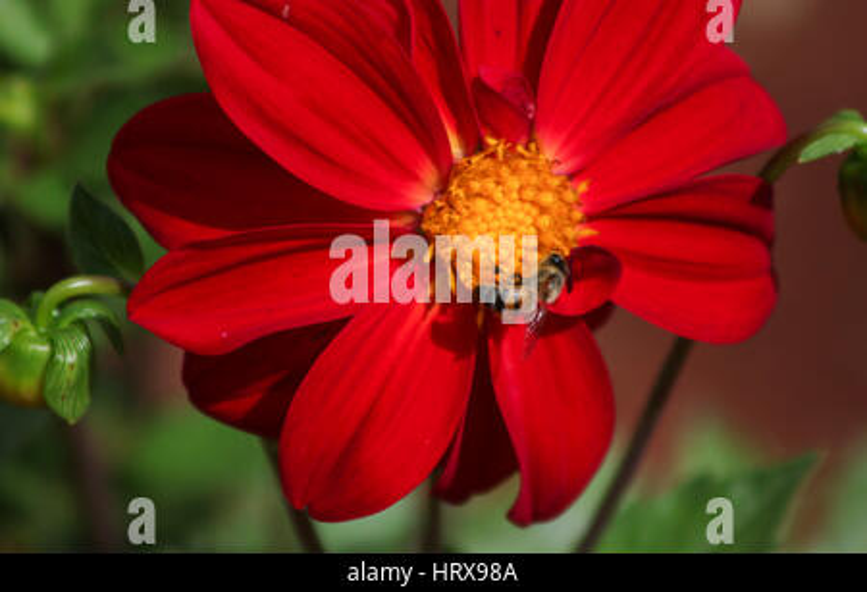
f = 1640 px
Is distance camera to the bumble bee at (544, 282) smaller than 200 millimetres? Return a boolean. false
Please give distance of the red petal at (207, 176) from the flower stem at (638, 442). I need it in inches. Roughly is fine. roughly 3 inches
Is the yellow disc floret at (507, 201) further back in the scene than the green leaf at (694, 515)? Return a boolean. false
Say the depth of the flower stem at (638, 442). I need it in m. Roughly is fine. roughly 0.27 metres
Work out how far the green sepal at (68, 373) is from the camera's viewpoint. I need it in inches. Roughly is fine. roughly 9 inches
